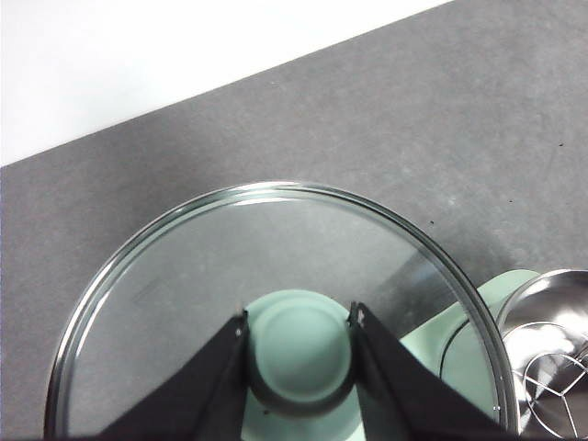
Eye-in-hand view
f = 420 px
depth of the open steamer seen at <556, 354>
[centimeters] about 33.0 cm
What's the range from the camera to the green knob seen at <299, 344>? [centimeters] about 10.5 cm
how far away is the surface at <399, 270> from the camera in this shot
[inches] about 16.4 in
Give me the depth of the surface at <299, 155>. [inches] about 19.4 in
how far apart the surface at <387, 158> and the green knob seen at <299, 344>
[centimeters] about 42.5 cm
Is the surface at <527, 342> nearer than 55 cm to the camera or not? yes
